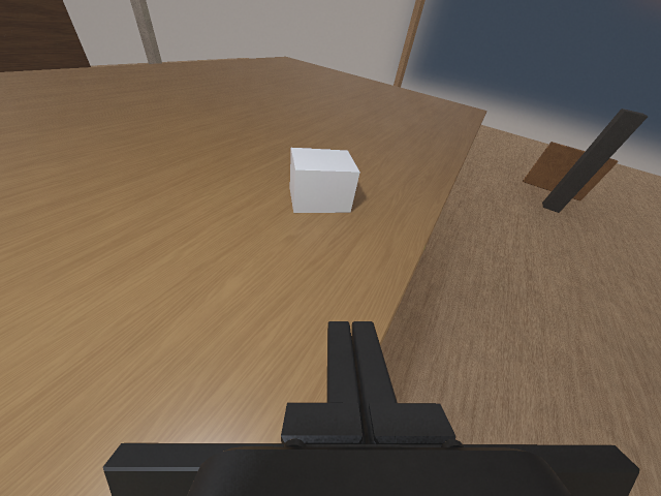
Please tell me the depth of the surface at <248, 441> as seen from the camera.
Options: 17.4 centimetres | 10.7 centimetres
17.4 centimetres

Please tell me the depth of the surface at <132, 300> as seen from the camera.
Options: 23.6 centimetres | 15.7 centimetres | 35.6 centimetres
23.6 centimetres

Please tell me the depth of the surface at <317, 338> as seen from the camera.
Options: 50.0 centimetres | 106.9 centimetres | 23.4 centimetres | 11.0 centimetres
23.4 centimetres

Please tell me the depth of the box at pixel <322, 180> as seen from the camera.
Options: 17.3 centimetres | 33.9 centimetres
33.9 centimetres

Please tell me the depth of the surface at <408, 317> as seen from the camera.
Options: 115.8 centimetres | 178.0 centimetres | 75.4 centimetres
115.8 centimetres

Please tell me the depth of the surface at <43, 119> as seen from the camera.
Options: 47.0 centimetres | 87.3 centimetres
47.0 centimetres

